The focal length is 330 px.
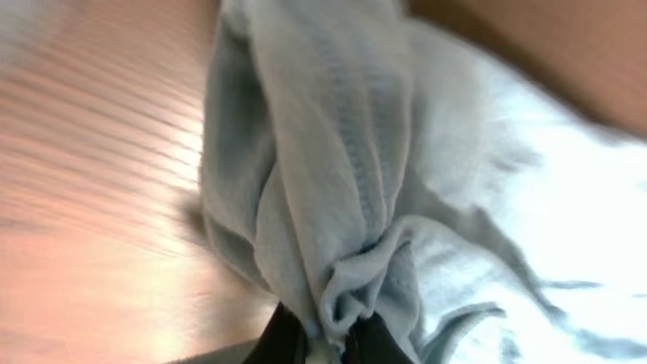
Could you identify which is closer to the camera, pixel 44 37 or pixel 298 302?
pixel 298 302

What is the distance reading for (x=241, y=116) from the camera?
105 mm

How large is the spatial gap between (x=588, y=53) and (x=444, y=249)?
3.67 inches

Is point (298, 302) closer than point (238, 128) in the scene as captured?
Yes

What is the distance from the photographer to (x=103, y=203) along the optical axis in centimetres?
12.4

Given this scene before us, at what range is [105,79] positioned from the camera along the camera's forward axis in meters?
0.105

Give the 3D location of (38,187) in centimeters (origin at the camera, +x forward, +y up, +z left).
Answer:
(11.8, -0.2, 10.4)

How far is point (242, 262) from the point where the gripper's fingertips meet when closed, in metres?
0.054

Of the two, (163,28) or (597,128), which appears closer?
(163,28)

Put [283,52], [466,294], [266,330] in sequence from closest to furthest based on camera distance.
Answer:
[266,330] < [283,52] < [466,294]

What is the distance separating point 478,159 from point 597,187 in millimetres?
63

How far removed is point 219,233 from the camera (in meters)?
0.131

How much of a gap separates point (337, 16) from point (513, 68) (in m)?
0.069

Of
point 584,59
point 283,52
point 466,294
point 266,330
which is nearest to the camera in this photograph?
point 266,330

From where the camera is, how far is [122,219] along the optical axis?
0.128m

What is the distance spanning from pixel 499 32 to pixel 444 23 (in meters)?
0.021

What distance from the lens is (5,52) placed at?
9.8 centimetres

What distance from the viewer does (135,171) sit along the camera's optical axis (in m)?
0.120

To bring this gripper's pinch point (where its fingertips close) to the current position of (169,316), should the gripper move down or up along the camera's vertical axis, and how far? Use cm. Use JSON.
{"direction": "down", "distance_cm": 2.9}

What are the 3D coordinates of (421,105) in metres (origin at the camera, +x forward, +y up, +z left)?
(0.115, 0.027, -0.033)

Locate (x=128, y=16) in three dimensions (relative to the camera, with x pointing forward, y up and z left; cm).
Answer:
(9.8, 5.0, 6.0)

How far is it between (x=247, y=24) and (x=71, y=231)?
4.12 inches

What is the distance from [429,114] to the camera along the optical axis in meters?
0.117

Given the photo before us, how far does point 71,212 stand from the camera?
0.124 metres

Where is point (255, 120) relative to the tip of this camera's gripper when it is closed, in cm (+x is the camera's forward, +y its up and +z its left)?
(1.0, 5.4, 2.2)

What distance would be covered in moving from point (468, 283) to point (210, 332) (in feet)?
0.412

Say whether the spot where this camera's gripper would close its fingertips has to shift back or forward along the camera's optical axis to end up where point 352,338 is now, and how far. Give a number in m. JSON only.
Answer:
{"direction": "back", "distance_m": 0.030}
